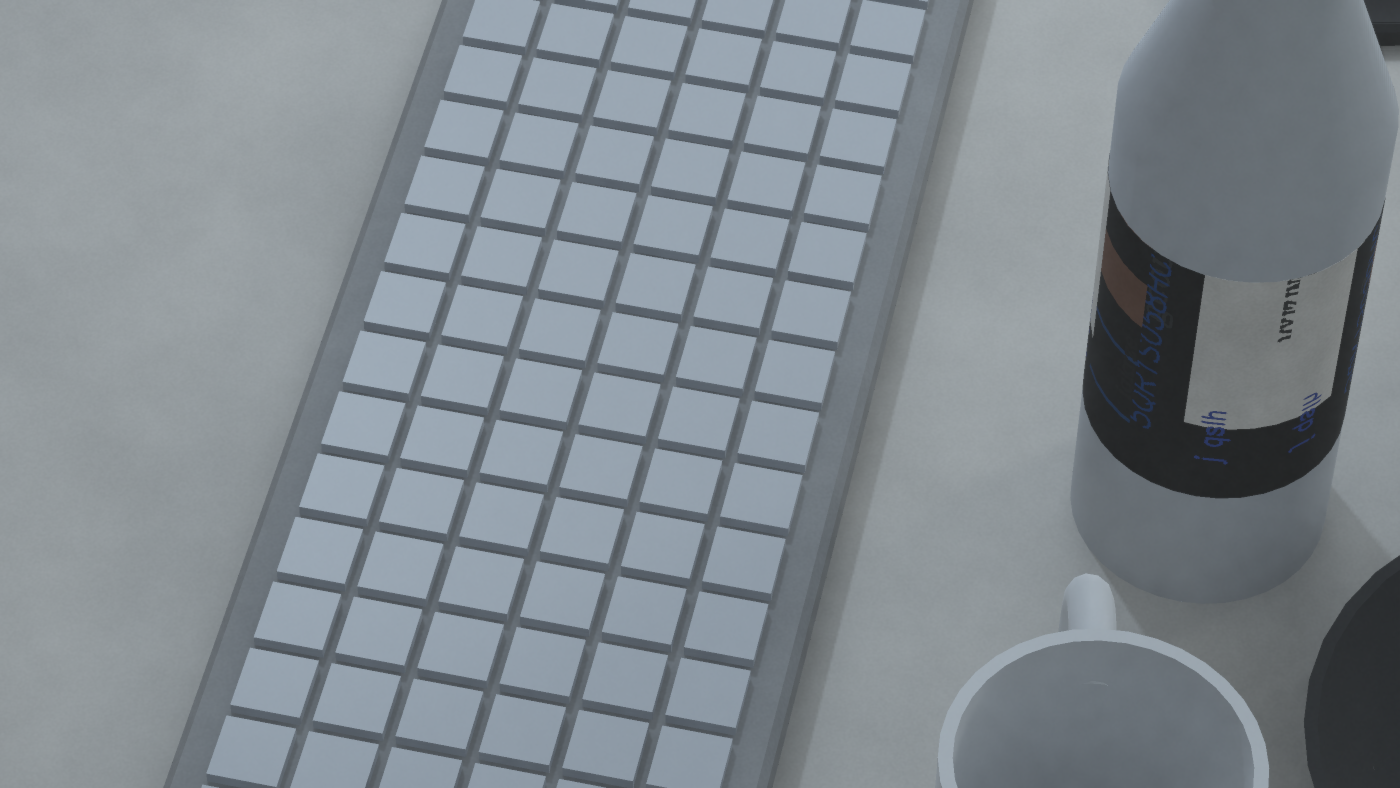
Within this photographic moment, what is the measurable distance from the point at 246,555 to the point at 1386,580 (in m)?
0.259

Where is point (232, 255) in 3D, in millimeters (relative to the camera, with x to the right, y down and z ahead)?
(-114, -34, 1156)

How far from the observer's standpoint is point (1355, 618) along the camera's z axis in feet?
3.456

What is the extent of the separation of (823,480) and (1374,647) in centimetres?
13.3

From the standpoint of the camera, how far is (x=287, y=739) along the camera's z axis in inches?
41.15

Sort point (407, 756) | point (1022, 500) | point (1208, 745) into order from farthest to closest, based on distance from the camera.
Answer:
point (1022, 500) → point (407, 756) → point (1208, 745)

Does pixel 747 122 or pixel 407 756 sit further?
pixel 747 122

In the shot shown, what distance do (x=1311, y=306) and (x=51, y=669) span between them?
298mm

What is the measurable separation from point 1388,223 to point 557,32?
0.695ft

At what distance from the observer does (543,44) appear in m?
1.178

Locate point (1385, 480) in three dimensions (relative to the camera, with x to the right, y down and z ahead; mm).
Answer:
(162, 20, 1116)

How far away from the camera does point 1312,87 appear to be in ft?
3.186

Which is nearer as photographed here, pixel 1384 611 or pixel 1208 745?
pixel 1208 745

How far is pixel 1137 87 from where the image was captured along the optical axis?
99.4cm

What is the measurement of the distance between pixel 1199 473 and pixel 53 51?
32.8 cm

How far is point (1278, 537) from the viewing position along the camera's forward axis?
3.540 ft

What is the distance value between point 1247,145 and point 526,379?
209 mm

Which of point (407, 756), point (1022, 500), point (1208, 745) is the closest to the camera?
point (1208, 745)

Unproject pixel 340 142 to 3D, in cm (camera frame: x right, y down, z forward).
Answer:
(-9.0, -6.3, 117.9)

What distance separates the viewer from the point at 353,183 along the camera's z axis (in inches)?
46.10

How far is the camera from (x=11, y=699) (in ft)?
3.517

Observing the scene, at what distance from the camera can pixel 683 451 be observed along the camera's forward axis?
110.1cm

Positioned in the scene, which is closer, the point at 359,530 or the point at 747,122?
the point at 359,530
